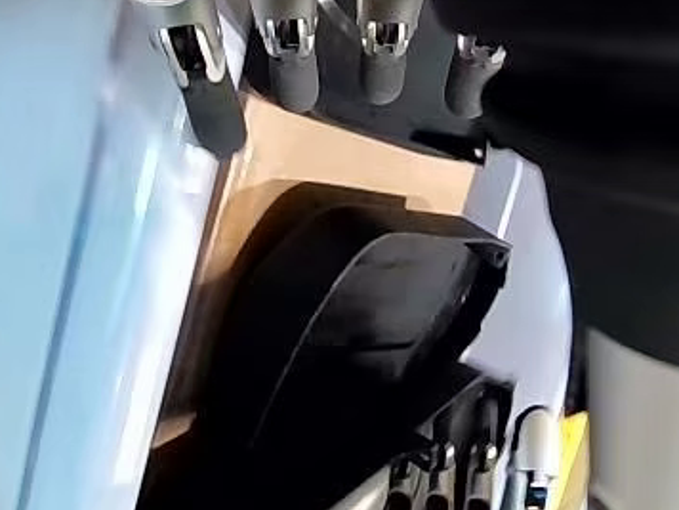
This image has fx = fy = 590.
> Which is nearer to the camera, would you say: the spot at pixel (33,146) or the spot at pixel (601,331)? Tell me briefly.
Looks like the spot at pixel (601,331).
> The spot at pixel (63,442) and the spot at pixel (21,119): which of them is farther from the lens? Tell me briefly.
The spot at pixel (21,119) is further.
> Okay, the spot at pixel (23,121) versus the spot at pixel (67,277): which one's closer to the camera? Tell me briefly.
It's the spot at pixel (67,277).
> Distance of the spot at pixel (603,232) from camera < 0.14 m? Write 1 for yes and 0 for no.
1
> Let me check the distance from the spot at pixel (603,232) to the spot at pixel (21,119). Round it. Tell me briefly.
About 0.20 m apart.
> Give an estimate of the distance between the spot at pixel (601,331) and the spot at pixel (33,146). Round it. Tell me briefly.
Close to 0.19 m.
